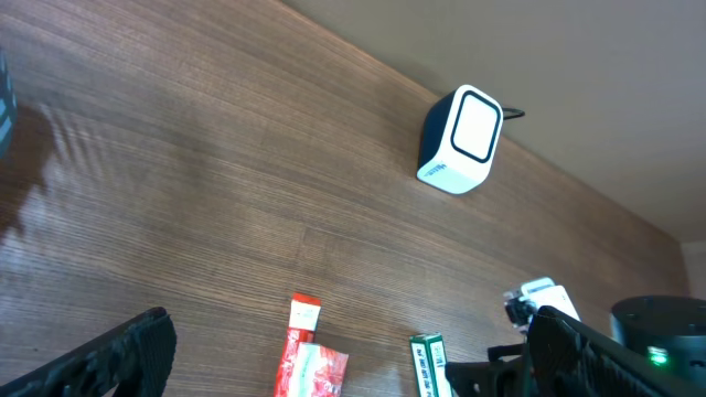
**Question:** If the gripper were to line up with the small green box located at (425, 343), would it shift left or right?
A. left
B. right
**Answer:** B

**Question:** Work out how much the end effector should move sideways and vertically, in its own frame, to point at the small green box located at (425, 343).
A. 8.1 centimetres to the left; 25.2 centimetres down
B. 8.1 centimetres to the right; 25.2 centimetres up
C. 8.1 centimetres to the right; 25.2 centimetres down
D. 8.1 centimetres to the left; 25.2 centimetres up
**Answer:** C

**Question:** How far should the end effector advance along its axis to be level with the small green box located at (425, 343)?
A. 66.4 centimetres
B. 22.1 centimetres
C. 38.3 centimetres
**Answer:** B

